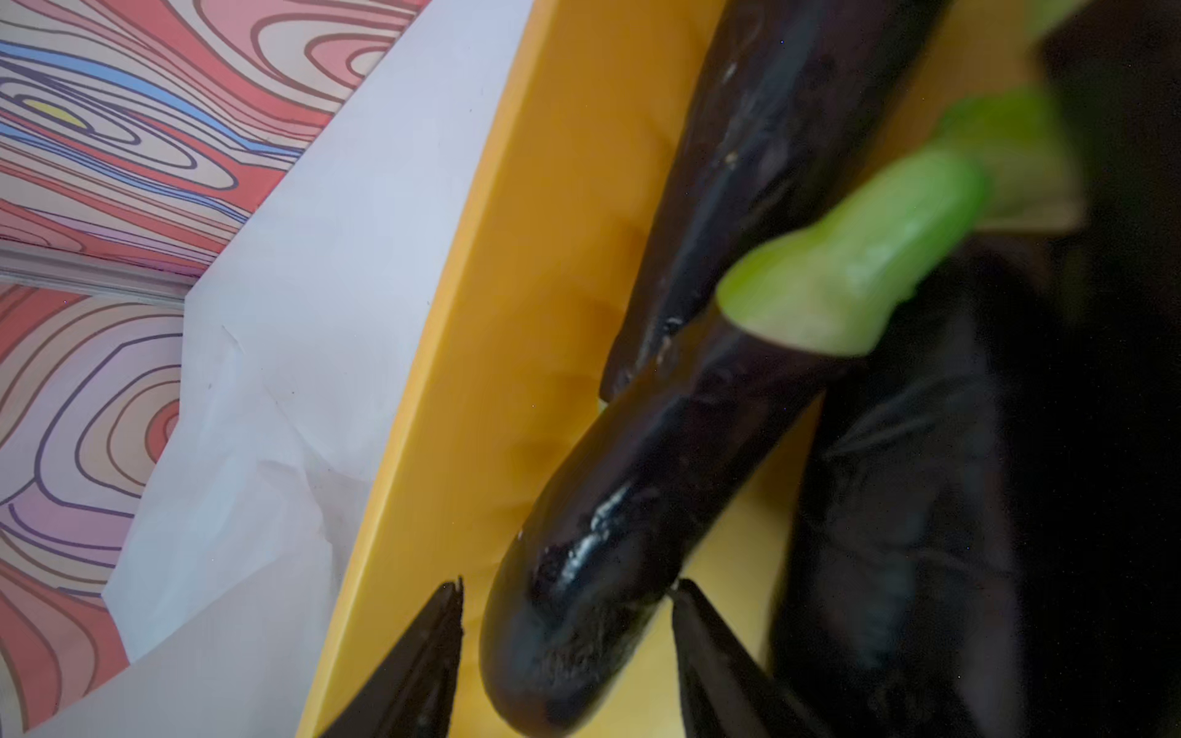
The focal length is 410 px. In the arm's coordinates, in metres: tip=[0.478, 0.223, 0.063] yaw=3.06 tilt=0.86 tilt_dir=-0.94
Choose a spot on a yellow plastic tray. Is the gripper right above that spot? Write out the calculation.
Yellow plastic tray: pixel (460, 384)
Going straight down, the gripper lands at: (572, 604)
Gap right in the picture ≈ -0.025 m
Gap up in the picture ≈ 0.047 m
Picture right, in the arm's axes = (cos(yaw), sin(yaw)) = (cos(3.06), sin(3.06)) = (-0.997, 0.082)
Picture up, in the arm's axes = (-sin(yaw), cos(yaw)) = (-0.082, -0.997)
Move = gap right × picture right + gap up × picture up = -0.025 × (-0.997, 0.082) + 0.047 × (-0.082, -0.997) = (0.021, -0.049) m
New position = tip + move = (0.478, 0.223) + (0.021, -0.049) = (0.499, 0.174) m
Length of the move = √(0.021² + (-0.049)²) = 0.053 m
Lined up (within 0.02 m)? 0.053 ≥ 0.02, so no
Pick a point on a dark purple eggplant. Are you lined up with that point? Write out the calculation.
Dark purple eggplant: pixel (608, 542)
Going straight down, the gripper lands at: (572, 604)
Gap right in the picture ≈ 0.017 m
Gap up in the picture ≈ 0.016 m
Picture right, in the arm's axes = (cos(yaw), sin(yaw)) = (cos(3.06), sin(3.06)) = (-0.997, 0.082)
Picture up, in the arm's axes = (-sin(yaw), cos(yaw)) = (-0.082, -0.997)
Move = gap right × picture right + gap up × picture up = 0.017 × (-0.997, 0.082) + 0.016 × (-0.082, -0.997) = (-0.018, -0.015) m
New position = tip + move = (0.478, 0.223) + (-0.018, -0.015) = (0.460, 0.208) m
Length of the move = √((-0.018)² + (-0.015)²) = 0.023 m
Lined up (within 0.02 m)? 0.023 ≥ 0.02, so no
